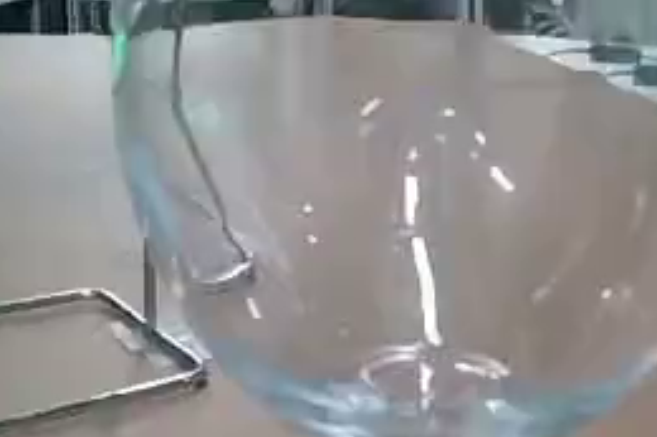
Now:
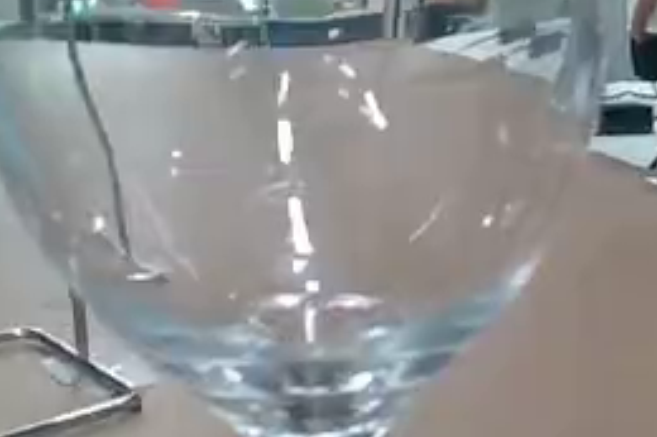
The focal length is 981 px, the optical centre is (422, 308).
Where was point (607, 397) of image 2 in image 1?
out of view
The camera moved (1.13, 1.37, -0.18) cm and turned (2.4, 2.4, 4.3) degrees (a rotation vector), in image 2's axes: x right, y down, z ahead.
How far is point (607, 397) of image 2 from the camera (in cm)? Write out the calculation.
In image 1: out of view, so can't triangulate
Depth ≈ 37.7 cm
